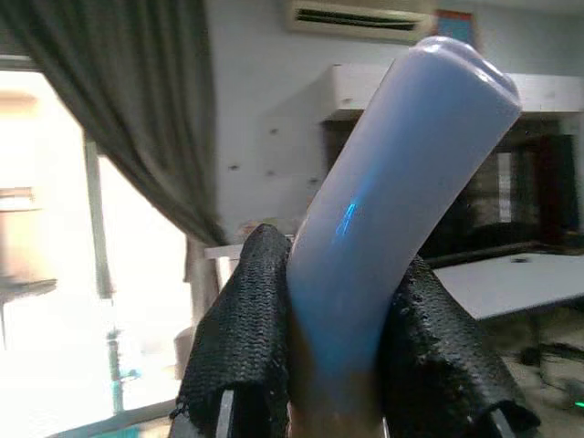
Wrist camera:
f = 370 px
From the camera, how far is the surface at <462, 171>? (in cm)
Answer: about 6.7cm
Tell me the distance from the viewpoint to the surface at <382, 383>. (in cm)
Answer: about 6.7cm
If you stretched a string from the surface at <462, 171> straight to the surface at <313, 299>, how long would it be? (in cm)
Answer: about 3.6cm
